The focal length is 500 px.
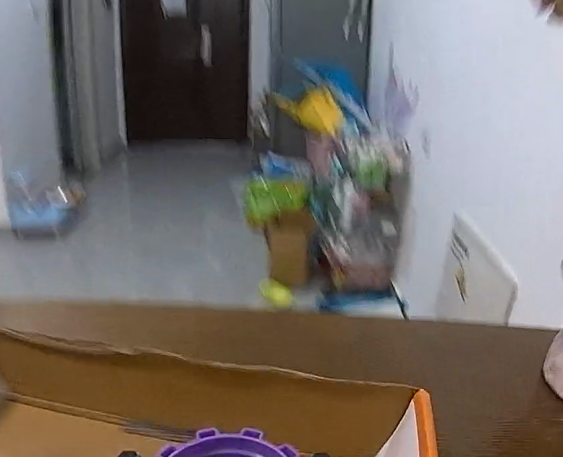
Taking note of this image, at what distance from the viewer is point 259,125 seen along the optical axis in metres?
4.10

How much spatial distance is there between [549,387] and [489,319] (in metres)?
0.71

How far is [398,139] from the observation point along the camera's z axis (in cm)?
200.1

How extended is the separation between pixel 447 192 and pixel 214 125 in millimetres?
3480

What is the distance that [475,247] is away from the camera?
1202 millimetres

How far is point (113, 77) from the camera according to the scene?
14.210 feet

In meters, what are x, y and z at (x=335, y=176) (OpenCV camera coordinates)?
(0.237, -0.232, 2.182)

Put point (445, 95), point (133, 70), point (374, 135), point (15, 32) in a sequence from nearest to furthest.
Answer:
point (445, 95)
point (374, 135)
point (15, 32)
point (133, 70)

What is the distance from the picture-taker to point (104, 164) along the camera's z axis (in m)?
4.11

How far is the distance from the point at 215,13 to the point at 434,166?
337.3 centimetres

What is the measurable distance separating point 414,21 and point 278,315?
1.73m

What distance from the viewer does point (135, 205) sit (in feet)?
10.26

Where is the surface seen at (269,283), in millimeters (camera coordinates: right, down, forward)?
(-50, 235, 2113)

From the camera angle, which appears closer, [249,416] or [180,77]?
[249,416]

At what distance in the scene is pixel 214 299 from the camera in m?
2.04

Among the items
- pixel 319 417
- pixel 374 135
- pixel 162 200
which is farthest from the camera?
pixel 162 200

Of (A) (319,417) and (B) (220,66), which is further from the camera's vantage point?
(B) (220,66)

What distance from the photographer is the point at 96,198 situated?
3246mm

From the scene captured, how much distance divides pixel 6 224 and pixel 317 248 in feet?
5.83

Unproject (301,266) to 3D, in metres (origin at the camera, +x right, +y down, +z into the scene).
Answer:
(0.082, 0.156, 2.072)

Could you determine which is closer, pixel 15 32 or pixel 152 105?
pixel 15 32

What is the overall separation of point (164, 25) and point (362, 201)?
10.604ft

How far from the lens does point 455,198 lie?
4.637 ft
